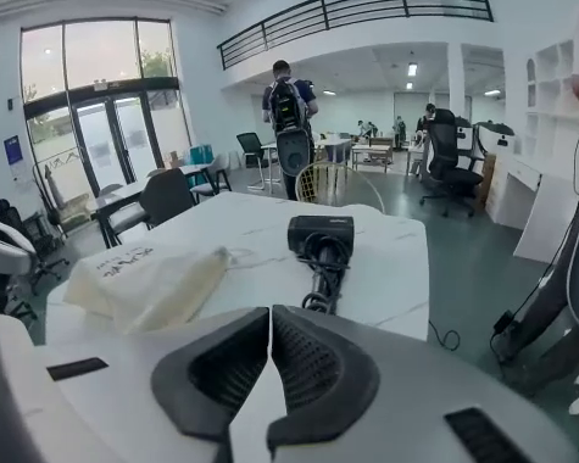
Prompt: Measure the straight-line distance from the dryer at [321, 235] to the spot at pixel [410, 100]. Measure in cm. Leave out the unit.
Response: 673.0

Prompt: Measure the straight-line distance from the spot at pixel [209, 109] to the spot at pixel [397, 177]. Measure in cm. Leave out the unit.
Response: 475.3

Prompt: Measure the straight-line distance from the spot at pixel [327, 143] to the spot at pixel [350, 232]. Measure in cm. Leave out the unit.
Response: 214.4

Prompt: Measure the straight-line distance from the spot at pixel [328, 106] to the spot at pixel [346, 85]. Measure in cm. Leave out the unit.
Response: 93.0

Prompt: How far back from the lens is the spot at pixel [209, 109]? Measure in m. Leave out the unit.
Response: 3.954

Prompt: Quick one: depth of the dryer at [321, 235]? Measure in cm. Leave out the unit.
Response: 31.3

